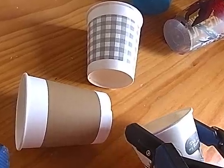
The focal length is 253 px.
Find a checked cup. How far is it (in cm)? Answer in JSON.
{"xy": [114, 46], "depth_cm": 26.7}
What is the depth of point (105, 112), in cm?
23.2
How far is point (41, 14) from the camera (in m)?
0.344
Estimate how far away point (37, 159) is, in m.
0.248
